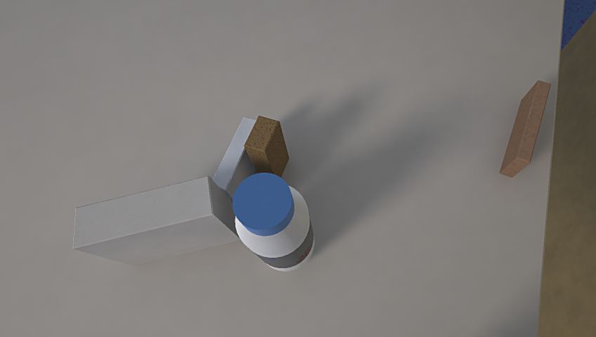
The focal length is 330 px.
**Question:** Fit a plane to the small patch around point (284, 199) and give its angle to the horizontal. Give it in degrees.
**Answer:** roughly 0°

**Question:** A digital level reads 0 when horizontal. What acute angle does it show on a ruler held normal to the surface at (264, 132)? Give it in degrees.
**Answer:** roughly 90°

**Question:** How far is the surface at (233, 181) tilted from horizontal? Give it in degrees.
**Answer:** roughly 89°

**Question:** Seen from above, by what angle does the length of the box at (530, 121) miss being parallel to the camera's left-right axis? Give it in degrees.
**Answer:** roughly 63°

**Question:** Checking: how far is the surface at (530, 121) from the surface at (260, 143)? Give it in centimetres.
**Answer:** roughly 19.8cm

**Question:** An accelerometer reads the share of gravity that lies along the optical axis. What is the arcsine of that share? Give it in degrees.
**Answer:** roughly 65°

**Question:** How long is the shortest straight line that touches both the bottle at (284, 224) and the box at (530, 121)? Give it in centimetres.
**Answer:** roughly 15.1cm

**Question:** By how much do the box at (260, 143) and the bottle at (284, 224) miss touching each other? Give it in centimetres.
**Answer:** roughly 2.6cm

